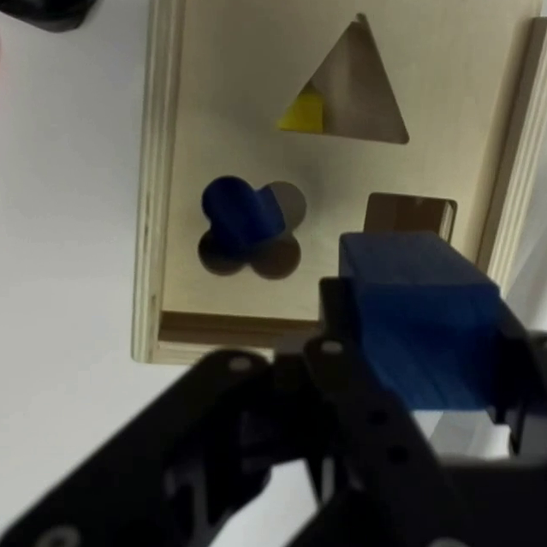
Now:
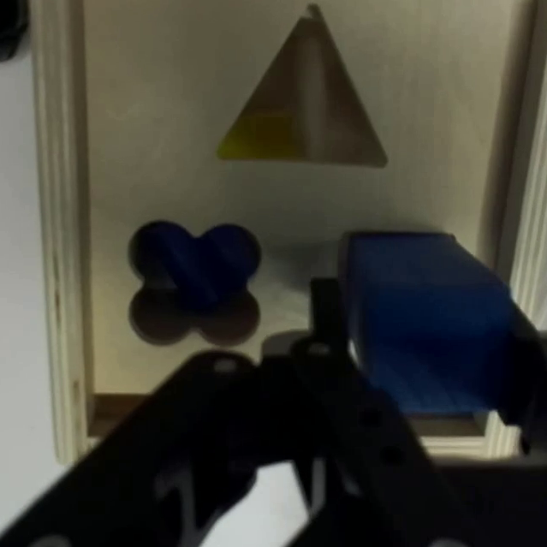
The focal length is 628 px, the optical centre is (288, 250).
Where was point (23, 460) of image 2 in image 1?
[58, 378]
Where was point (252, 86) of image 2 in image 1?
[303, 74]
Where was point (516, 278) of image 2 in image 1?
[499, 241]
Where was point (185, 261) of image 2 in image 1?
[240, 208]
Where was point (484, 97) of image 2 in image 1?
[480, 93]
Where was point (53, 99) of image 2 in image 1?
[154, 77]
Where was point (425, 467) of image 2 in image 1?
on the gripper
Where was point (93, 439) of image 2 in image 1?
[161, 343]
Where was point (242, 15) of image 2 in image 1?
[301, 19]
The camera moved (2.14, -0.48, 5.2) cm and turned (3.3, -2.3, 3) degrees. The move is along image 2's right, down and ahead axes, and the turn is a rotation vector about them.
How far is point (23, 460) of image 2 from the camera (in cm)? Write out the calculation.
In image 1: (58, 378)
Lens distortion: small
With the camera's turn undone = (58, 378) rotated by (-3.3, 2.3, -3) degrees = (91, 425)
Shift in x = 91 − 23 = 68 px
Pixels from centre = 91 − 288 = -197 px
Depth = (focal length × move right − pixels from centre × move ahead) / shift = (628 × 2.14 − (-197) × 5.2) / 68 = (1343.92 − (-1024.4)) / 68 = 2368.32 / 68 = 34.8 cm
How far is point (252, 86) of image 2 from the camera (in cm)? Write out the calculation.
In image 1: (303, 74)
Lens distortion: small
With the camera's turn undone = (303, 74) rotated by (-3.3, 2.3, -3) degrees = (320, 111)
Shift in x = 320 − 252 = 68 px
Pixels from centre = 320 − 288 = 32 px
Depth = (focal length × move right − pixels from centre × move ahead) / shift = (628 × 2.14 − 32 × 5.2) / 68 = (1343.92 − 166.4) / 68 = 1177.52 / 68 = 17.3 cm
